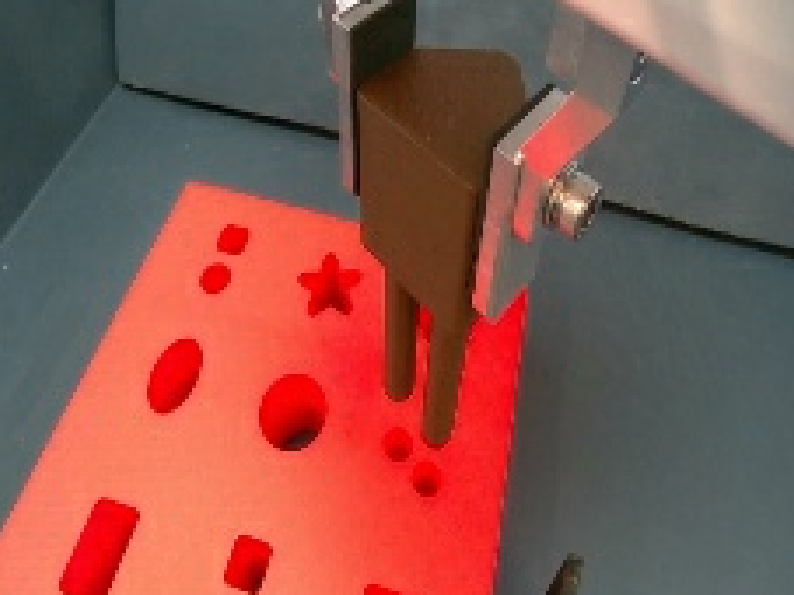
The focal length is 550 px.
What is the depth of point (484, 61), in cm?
14.2
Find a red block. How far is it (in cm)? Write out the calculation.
Location: (208, 547)
Edges: (73, 404), (491, 583)
Size in pixels = √((491 − 73)² + (583 − 404)²) = 455 px
True size ≈ 22.5 cm
Distance from the camera = focal length × true size ÷ size in pixels = 550 × 22.5 ÷ 455 = 27.2 cm
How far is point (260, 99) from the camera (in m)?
0.46
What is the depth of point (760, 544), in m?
0.31
